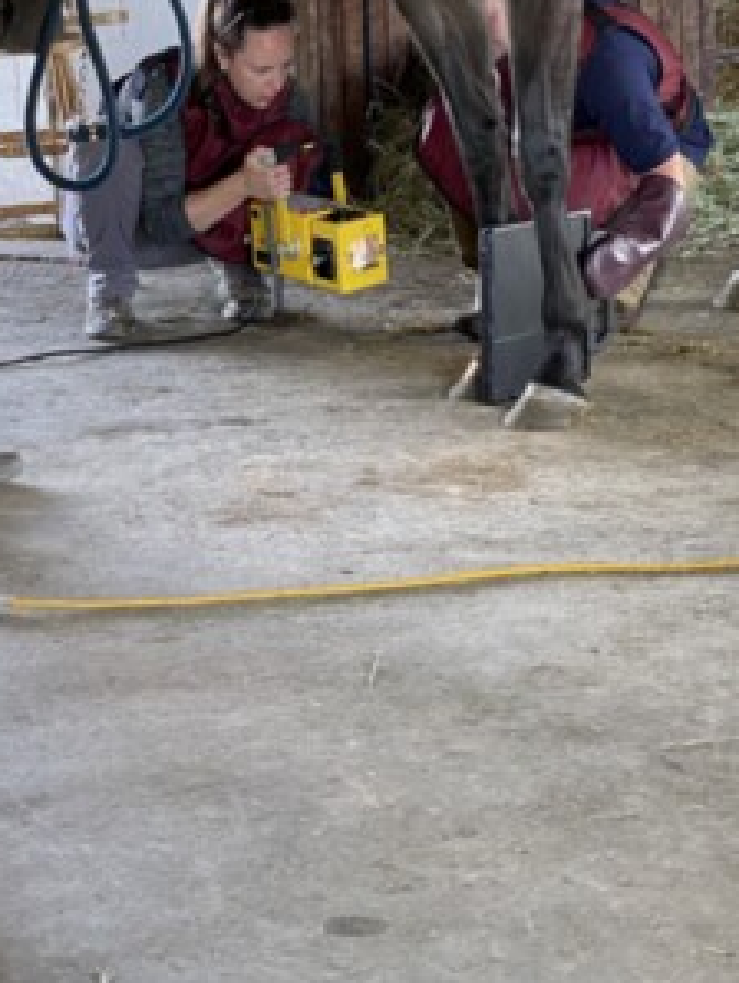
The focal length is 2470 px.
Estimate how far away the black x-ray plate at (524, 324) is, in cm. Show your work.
Edge pixels: (516, 220), (506, 406)
Actual span ≈ 33.4 cm
Span in pixels = √((516 − 506)² + (406 − 220)²) = 186 px
Distance = focal length × actual span / span in pixels = 2470 × 33.4 / 186 = 443.5 cm
